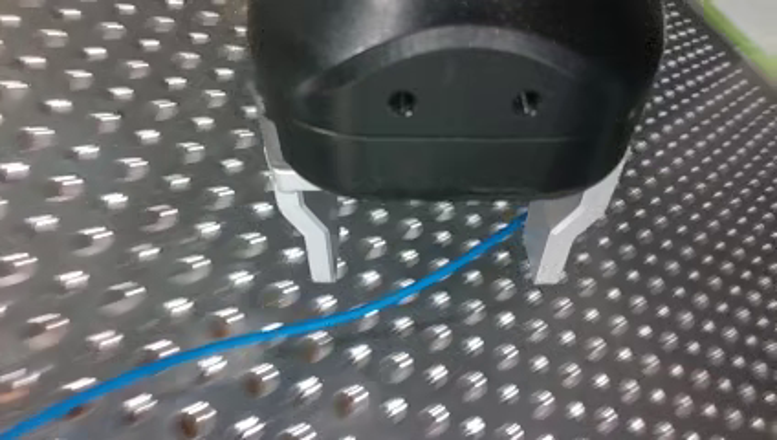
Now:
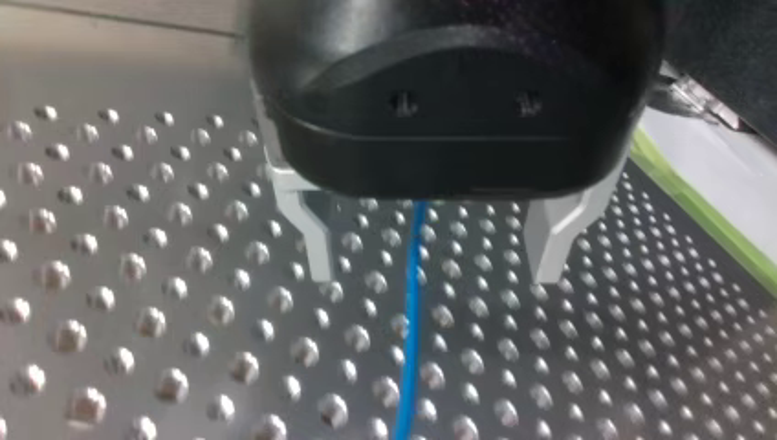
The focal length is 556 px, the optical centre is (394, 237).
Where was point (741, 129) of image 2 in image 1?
out of view
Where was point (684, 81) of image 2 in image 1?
out of view
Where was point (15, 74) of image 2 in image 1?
out of view
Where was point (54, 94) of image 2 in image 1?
out of view
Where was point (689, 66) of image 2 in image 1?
out of view
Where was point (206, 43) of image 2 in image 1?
out of view
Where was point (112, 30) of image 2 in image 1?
out of view
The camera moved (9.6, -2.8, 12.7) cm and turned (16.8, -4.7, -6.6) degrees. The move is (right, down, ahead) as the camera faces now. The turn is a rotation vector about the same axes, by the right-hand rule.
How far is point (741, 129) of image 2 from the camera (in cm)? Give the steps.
Same point in image 1: out of view, so can't triangulate
Depth by eye ≈ 66.6 cm
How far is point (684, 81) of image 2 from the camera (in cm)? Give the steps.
Same point in image 1: out of view, so can't triangulate
Depth by eye ≈ 70.2 cm
